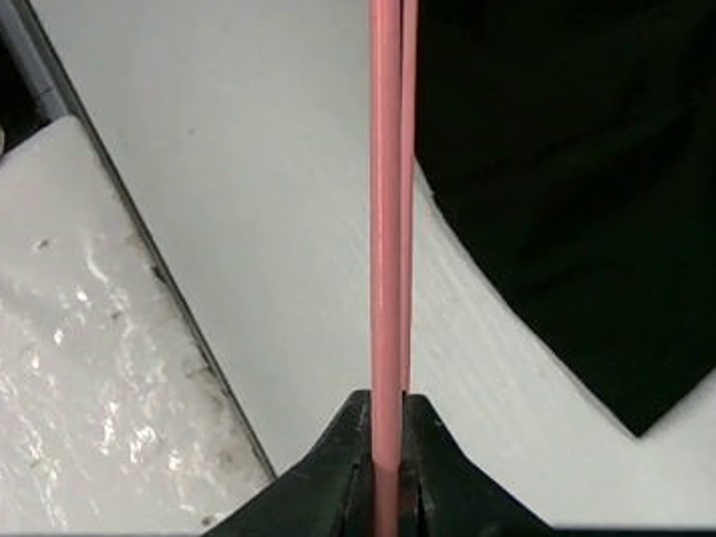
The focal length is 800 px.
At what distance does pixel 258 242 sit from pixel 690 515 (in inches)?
8.62

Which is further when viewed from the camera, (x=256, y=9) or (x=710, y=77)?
(x=256, y=9)

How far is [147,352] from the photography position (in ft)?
1.218

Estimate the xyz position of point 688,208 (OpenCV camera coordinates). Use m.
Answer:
(0.137, -0.025, 0.323)

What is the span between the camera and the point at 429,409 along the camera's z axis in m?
0.130

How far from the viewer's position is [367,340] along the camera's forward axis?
349 mm

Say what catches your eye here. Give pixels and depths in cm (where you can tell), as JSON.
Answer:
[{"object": "t-shirt", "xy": [636, 81], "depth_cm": 33.5}, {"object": "pink wire", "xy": [389, 121]}]

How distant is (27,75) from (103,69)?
43 millimetres

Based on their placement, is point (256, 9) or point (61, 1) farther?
point (61, 1)

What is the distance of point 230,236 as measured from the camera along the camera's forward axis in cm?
37.4

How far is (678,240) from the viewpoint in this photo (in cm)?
32.2

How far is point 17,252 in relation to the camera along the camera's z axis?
397mm

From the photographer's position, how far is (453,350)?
13.36 inches

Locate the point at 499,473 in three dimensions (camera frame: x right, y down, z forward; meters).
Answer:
(0.059, 0.086, 0.325)

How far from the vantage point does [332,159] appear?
369mm

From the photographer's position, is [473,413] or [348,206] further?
[348,206]

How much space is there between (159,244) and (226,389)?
0.251ft

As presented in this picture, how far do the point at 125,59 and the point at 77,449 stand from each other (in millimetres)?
193
